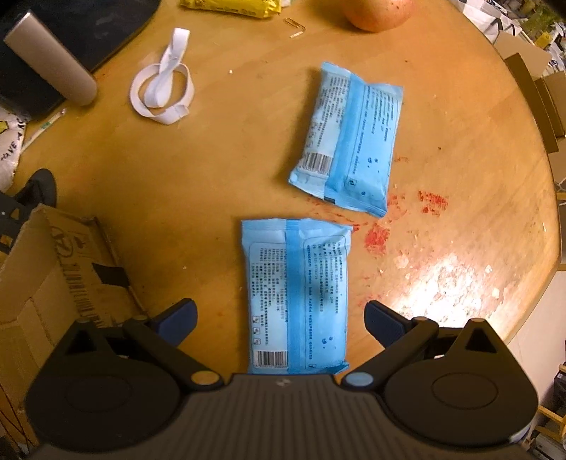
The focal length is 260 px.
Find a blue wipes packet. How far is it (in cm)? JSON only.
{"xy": [295, 261], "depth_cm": 17.9}
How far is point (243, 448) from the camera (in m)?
0.036
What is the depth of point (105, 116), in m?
0.204
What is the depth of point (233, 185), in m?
0.197
